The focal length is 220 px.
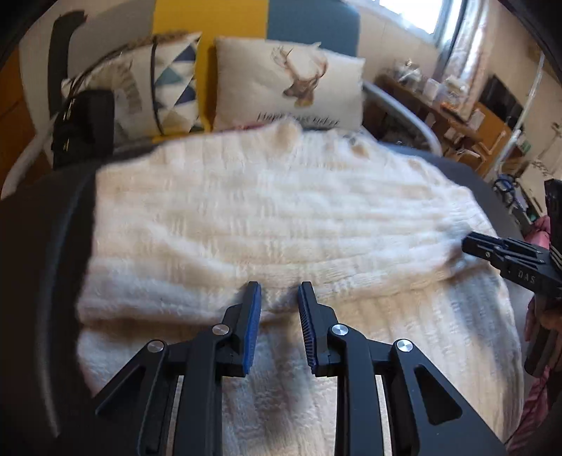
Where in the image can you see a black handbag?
[84, 126]

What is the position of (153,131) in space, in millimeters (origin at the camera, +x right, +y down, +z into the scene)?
(-363, -299, 501)

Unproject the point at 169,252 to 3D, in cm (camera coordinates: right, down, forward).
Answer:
(-6.2, 1.1, 11.2)

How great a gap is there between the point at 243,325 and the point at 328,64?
73.9 centimetres

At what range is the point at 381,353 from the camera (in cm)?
6.3

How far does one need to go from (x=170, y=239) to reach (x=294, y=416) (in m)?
0.122

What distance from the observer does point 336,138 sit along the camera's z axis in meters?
0.236

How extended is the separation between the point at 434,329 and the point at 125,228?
23.1cm

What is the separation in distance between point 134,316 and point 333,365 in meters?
0.104

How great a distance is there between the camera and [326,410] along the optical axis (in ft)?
0.272

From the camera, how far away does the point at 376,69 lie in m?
0.855

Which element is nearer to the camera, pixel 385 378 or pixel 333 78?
pixel 385 378

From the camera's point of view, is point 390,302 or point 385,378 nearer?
point 385,378

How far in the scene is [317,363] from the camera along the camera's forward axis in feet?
0.201

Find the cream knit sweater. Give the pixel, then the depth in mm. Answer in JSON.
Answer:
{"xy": [267, 225], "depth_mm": 135}

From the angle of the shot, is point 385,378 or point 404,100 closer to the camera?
point 385,378

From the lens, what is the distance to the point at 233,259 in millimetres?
119

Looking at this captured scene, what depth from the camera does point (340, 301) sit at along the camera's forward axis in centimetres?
12.2

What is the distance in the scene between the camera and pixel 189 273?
108 millimetres
